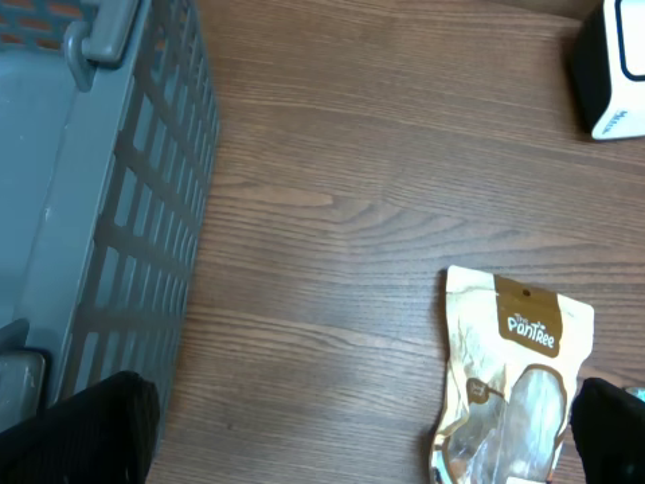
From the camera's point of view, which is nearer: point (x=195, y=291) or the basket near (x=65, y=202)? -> The basket near (x=65, y=202)
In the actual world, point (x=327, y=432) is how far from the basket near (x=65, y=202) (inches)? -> Approximately 11.7 in
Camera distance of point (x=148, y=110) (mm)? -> Approximately 215 mm
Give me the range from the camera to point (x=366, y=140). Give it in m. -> Approximately 0.428 m
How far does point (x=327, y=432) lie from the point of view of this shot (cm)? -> Approximately 37.7 cm
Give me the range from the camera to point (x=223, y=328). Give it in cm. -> Approximately 39.3 cm
